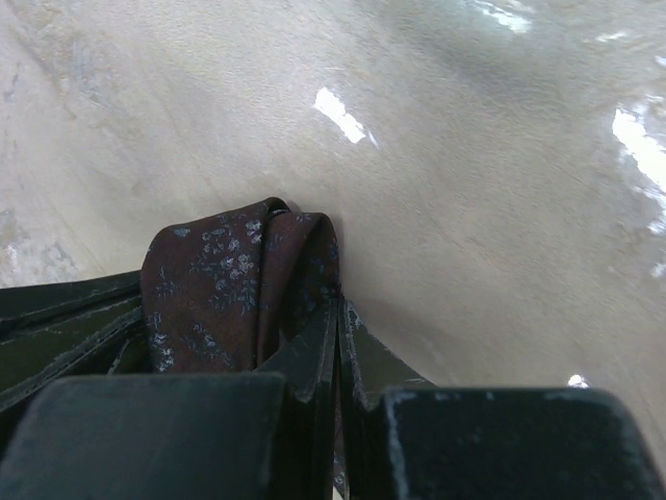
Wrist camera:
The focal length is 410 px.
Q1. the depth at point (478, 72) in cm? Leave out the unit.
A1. 11.5

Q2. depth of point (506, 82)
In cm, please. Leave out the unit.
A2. 11.3

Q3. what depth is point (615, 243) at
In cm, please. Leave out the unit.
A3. 11.3

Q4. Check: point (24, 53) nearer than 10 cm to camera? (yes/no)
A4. no

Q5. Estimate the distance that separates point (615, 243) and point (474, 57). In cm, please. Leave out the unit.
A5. 6.5

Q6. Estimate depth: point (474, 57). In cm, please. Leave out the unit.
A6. 11.4

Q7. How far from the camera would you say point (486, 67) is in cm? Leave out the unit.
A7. 11.3

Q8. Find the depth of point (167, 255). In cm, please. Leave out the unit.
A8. 12.8

